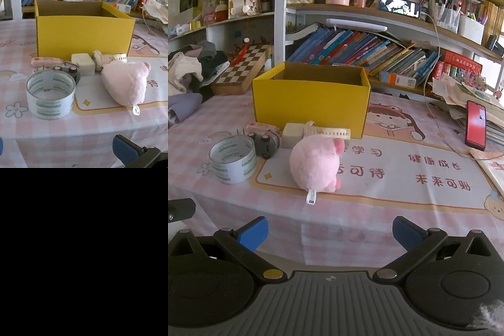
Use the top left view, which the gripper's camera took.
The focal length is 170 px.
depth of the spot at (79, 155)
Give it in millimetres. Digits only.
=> 283
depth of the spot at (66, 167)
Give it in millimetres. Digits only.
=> 301
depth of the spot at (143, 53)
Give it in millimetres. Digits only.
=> 511
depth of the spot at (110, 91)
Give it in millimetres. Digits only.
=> 304
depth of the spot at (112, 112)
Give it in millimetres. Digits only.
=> 296
